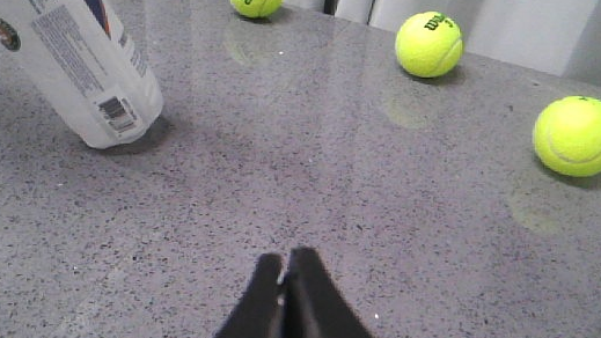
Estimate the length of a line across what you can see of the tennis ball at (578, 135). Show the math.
Real size ≈ 6.4 cm
Opposite edges: (578, 96), (578, 176)
Size in pixels = 176 − 96 = 80 px
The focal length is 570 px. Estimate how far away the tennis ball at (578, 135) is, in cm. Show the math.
Distance from the camera = focal length × real size / size in pixels = 570 × 6.4 / 80 = 45.6 cm
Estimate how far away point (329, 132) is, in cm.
49.4
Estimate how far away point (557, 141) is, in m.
0.45
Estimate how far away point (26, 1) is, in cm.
32.3
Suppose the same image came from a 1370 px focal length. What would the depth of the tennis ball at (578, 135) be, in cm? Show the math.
Distance from the camera = focal length × real size / size in pixels = 1370 × 6.4 / 80 = 109.6 cm
